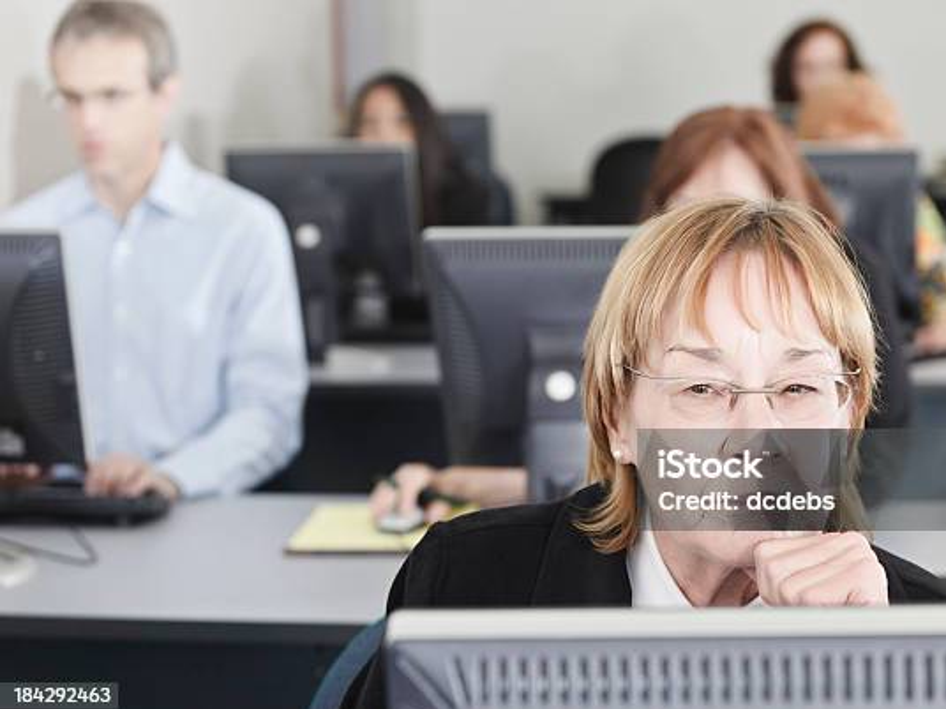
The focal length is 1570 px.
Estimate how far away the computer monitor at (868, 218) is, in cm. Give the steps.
Edges: (811, 147), (912, 324)
Actual size ≈ 42.7 cm
Size in the image = √((912 - 811)² + (324 - 147)²) = 204 px
Depth = focal length × actual size / size in the image = 1570 × 42.7 / 204 = 328.6 cm
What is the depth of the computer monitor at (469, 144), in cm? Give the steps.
Edges: (483, 109), (483, 174)
Actual size ≈ 25.2 cm
Size in the image = 174 - 109 = 65 px
Depth = focal length × actual size / size in the image = 1570 × 25.2 / 65 = 608.7 cm
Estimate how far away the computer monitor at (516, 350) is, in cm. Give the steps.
Edges: (535, 227), (535, 498)
Actual size ≈ 33.7 cm
Size in the image = 498 - 227 = 271 px
Depth = focal length × actual size / size in the image = 1570 × 33.7 / 271 = 195.2 cm
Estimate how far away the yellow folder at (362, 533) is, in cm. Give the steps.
Edges: (297, 527), (427, 527)
Actual size ≈ 17.8 cm
Size in the image = 427 - 297 = 130 px
Depth = focal length × actual size / size in the image = 1570 × 17.8 / 130 = 215.0 cm
